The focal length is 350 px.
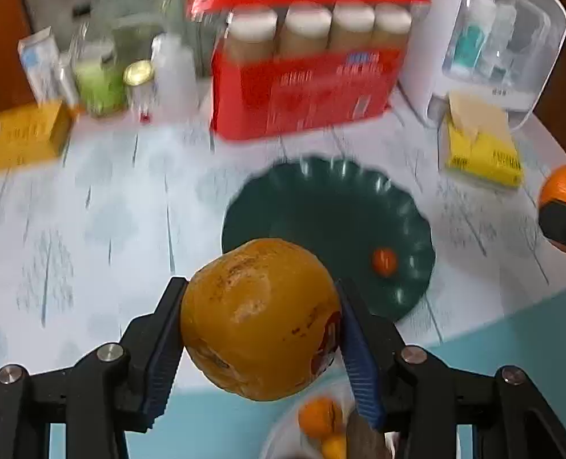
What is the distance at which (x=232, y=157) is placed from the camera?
0.476m

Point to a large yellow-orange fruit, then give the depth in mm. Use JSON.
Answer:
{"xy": [259, 317], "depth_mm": 86}

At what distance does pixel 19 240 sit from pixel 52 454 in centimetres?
28.0

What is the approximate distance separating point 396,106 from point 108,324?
55.4 cm

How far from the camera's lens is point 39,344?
305 millimetres

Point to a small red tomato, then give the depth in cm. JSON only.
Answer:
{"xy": [385, 261], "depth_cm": 37.1}

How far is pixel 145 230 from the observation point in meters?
0.400

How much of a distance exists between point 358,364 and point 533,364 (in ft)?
1.318

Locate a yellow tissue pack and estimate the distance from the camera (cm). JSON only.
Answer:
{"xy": [485, 149], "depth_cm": 44.0}

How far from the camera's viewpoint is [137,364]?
7.1 cm

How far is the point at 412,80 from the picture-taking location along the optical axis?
0.526 meters

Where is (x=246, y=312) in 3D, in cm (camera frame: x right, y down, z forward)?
(-0.9, 2.1, 8.7)

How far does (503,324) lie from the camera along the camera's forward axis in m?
0.358

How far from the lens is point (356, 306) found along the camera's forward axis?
0.326 ft

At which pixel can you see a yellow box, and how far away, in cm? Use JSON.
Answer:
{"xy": [19, 137], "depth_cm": 41.5}

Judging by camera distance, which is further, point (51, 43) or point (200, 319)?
point (51, 43)

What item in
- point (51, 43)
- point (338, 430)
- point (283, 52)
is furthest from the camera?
point (51, 43)

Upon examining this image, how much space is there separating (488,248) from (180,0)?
0.616m

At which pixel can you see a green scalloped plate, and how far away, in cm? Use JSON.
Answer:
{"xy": [305, 211], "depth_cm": 42.3}

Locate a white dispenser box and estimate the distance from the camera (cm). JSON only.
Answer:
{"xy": [488, 40], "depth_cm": 45.8}

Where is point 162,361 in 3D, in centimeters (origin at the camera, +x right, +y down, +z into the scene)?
(-2.9, 3.3, 7.9)

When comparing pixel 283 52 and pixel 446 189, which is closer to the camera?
pixel 283 52

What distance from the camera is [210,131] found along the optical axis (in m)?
0.504
